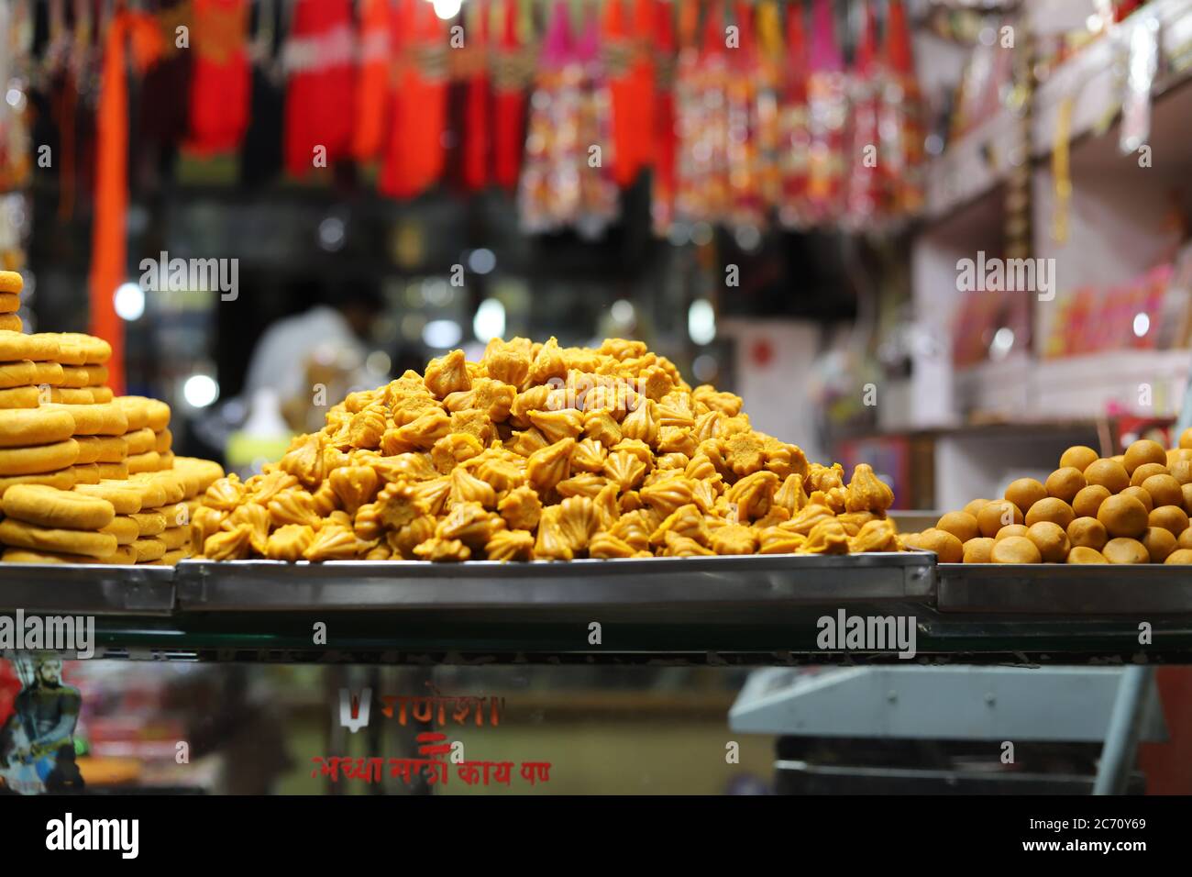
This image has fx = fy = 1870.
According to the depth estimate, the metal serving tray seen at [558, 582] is 1.18 metres from the camera.
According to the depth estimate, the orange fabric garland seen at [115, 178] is 2.31 metres from the camera.
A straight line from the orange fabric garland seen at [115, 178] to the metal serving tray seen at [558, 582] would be 1.34 metres long.
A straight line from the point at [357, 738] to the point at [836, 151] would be 1.57 metres long.
